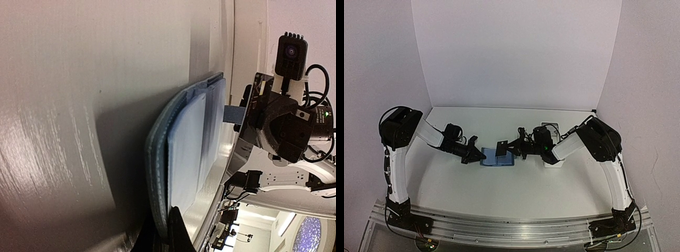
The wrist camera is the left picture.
[request] In tool terms, how much left/right and up/down until the tool tip points at the card near (233,113)? (in cm)
[reply] right by 8.3 cm; up by 1.2 cm
[request] What is the remaining forward travel for the fingers to reach the card near (233,113)? (in cm)
[reply] 12.3 cm
